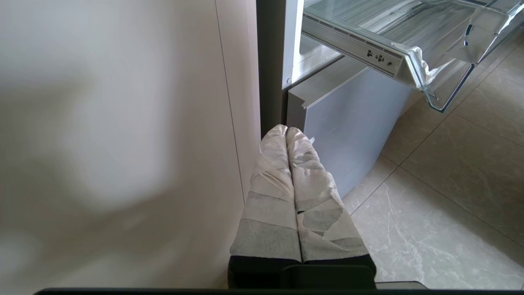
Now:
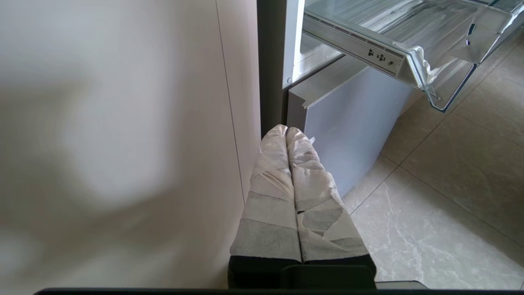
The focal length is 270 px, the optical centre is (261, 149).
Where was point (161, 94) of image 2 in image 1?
[161, 95]
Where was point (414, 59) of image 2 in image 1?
[413, 59]
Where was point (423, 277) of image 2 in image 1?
[423, 278]
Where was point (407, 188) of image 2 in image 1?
[408, 188]
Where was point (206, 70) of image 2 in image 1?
[206, 71]
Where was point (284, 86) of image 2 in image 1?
[283, 86]
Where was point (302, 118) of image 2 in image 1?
[301, 118]
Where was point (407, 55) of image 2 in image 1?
[406, 56]
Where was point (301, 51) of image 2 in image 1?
[300, 52]
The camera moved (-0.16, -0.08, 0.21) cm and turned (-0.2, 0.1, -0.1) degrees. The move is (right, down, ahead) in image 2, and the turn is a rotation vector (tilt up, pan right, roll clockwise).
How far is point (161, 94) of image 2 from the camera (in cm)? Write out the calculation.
Match in image 1: (161, 95)
Lens distortion: small
With the camera's turn undone = (161, 95) rotated by (0.2, -0.1, 0.1) degrees = (160, 94)
Shift in x = 160 - 161 = -1 px, too small to triangulate
Depth ~ 35.7 cm
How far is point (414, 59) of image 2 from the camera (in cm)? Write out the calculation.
Match in image 1: (413, 59)
Lens distortion: small
With the camera's turn undone = (413, 59) rotated by (0.2, -0.1, 0.1) degrees = (413, 58)
Shift in x = 413 - 414 = -1 px, too small to triangulate
Depth ~ 37.7 cm
